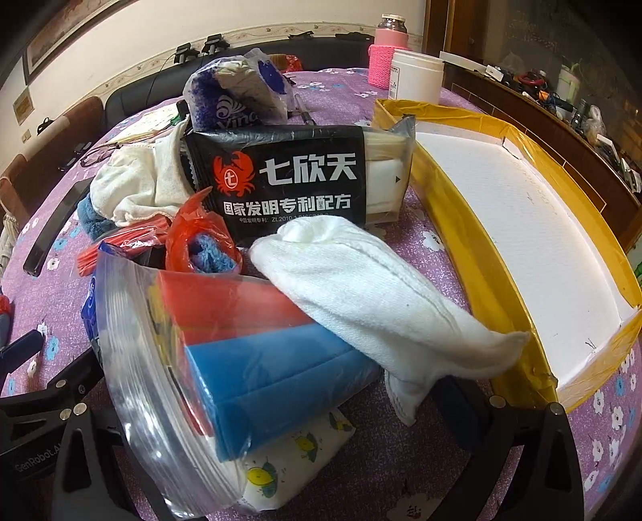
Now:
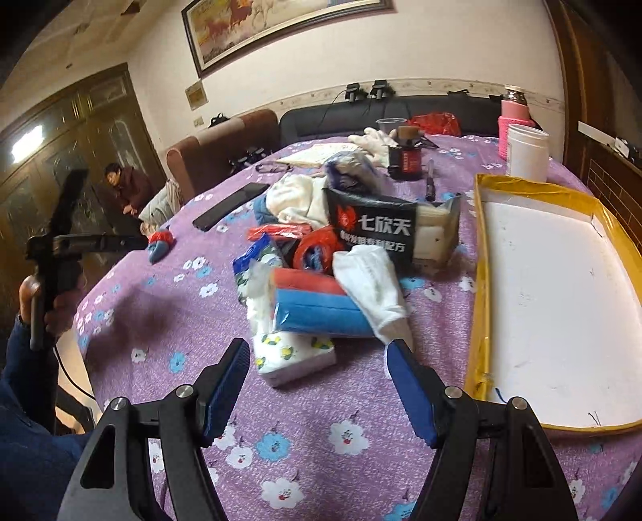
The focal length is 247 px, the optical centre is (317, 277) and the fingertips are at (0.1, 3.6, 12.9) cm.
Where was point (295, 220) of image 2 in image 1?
[139, 216]
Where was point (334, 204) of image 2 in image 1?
[206, 157]
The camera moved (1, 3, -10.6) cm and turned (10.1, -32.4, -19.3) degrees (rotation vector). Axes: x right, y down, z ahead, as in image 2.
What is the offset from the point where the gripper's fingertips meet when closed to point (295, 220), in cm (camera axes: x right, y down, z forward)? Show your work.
Same point in image 1: (139, 216)
Lens distortion: too large to triangulate
Estimated depth ~ 27.5 cm
Right of the camera = (x - centre x) * depth / focal length = (295 - 317) * 27.5 / 247 = -2.4 cm
Down from the camera = (y - centre y) * depth / focal length = (220 - 277) * 27.5 / 247 = -6.3 cm
Offset = (right, down, depth) - fingertips = (-2.4, -6.3, 27.5) - (0.1, 3.6, 12.9) = (-2.5, -9.9, 14.6) cm
Would the fingertips close on that exact spot? no
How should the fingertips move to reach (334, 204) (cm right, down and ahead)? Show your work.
Same point in image 1: (206, 157)
Lens distortion: too large to triangulate
Estimated depth ~ 21.7 cm
Right of the camera ~ 1.6 cm
Down from the camera ~ -6.6 cm
Offset = (right, down, depth) - fingertips = (1.6, -6.6, 21.7) - (0.1, 3.6, 12.9) = (1.5, -10.2, 8.8) cm
Would the fingertips close on that exact spot? no
